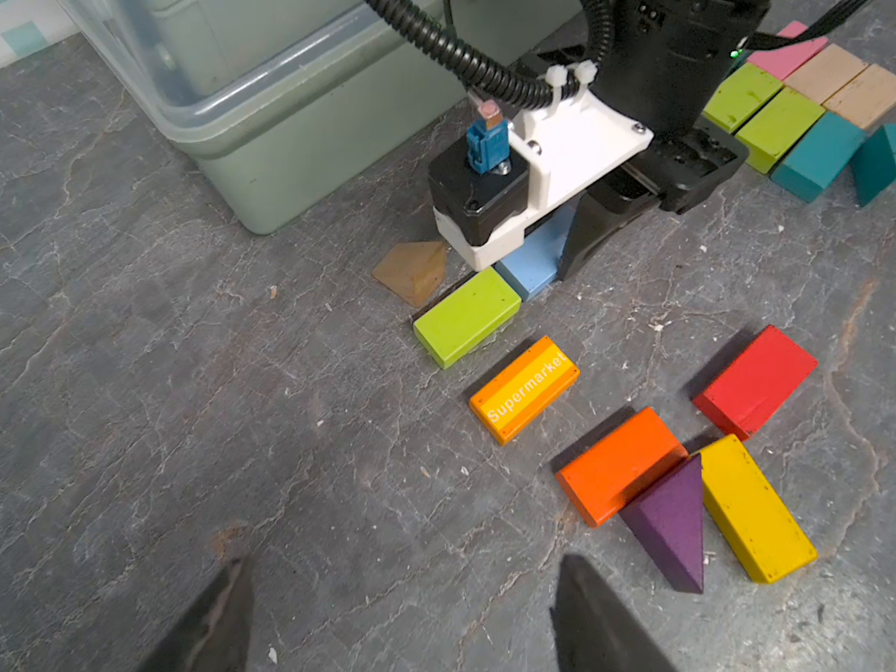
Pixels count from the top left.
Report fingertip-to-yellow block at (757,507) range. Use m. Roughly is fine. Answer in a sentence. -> That's about 0.23 m.
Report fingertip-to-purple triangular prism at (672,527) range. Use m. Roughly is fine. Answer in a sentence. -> That's about 0.19 m.
